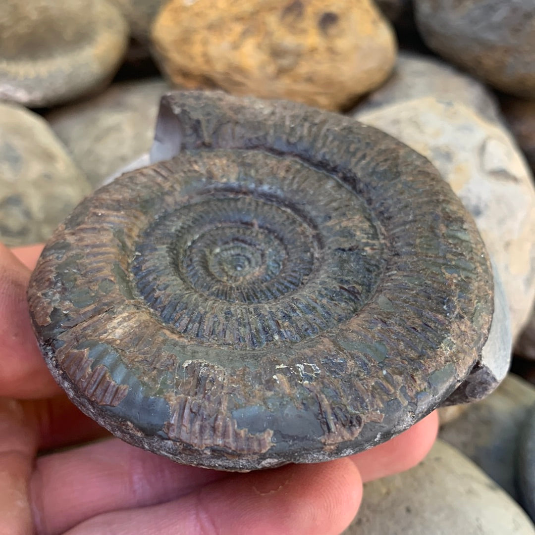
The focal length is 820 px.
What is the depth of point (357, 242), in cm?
15.9
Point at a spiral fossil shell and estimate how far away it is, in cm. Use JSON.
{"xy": [263, 290], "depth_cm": 15.6}
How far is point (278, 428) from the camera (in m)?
0.14
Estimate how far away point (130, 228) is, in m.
0.16
